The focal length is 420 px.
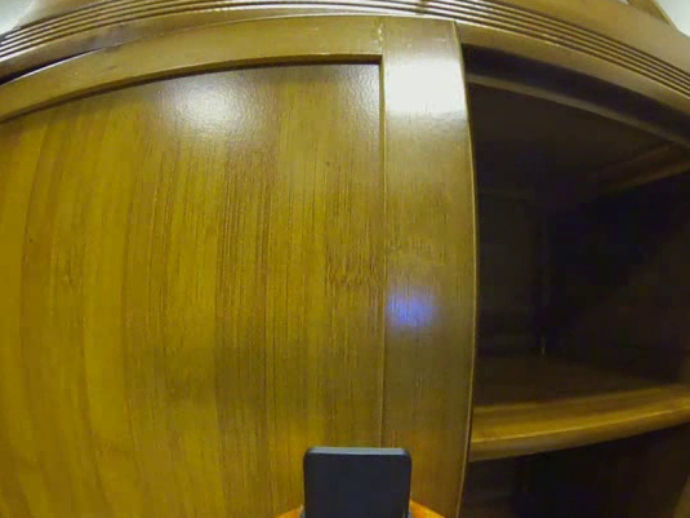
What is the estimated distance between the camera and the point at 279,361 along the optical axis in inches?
6.20

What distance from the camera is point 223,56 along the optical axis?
169 mm

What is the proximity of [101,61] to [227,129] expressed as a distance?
105 millimetres

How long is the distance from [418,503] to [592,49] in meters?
0.328

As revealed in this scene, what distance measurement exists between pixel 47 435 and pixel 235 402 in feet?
0.376

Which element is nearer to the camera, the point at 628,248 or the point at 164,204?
the point at 164,204

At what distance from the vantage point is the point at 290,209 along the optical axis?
16.6 centimetres

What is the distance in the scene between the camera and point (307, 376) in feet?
0.512

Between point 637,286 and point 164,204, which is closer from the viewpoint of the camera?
point 164,204

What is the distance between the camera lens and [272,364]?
0.516 feet

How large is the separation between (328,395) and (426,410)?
0.130 feet

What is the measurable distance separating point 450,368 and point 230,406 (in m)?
0.092

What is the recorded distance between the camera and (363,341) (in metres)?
0.157

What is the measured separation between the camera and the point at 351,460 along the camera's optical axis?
114 mm

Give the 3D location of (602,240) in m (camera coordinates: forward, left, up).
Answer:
(0.431, -0.310, 0.037)

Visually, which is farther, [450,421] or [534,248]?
[534,248]

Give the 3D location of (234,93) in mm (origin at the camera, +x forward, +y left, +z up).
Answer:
(168, 49, 86)

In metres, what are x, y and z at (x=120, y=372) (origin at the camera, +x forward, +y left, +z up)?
(0.158, 0.101, -0.054)

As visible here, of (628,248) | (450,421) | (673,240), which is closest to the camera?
(450,421)

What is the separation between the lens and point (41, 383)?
0.158 m

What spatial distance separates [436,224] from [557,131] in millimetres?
193

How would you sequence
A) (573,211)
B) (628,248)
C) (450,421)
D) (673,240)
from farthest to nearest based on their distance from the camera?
(573,211), (628,248), (673,240), (450,421)

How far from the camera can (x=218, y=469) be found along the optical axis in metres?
0.152
